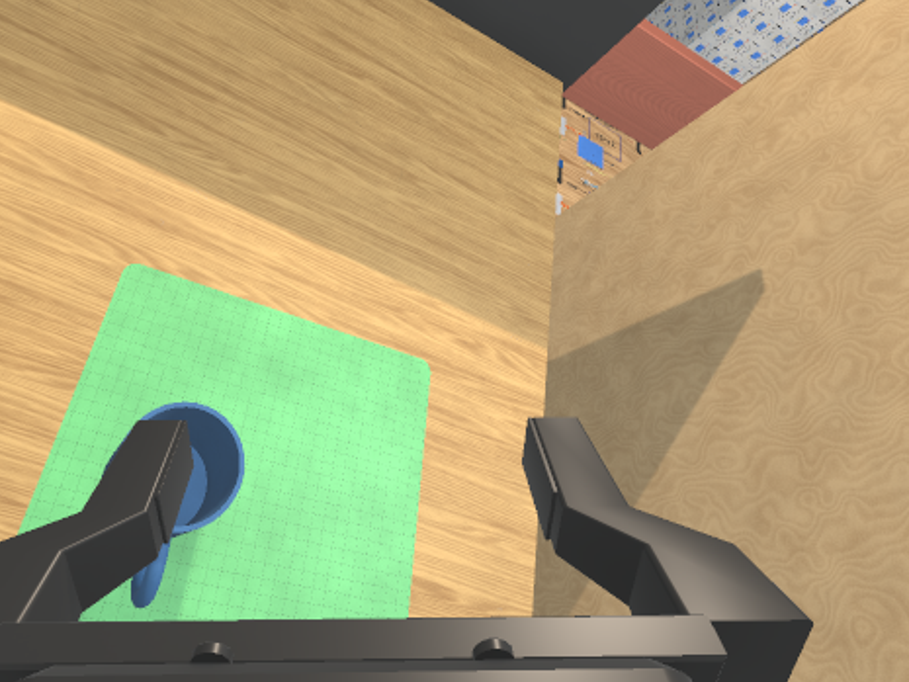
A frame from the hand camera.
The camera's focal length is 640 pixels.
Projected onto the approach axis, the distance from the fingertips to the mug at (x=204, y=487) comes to 23 cm.
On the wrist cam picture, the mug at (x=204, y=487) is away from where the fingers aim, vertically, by 25 cm down.
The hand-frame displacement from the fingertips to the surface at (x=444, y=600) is 6 cm to the right, 36 cm down and 22 cm forward.
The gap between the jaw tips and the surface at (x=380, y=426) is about 41 cm.
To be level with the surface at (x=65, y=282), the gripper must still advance 31 cm.
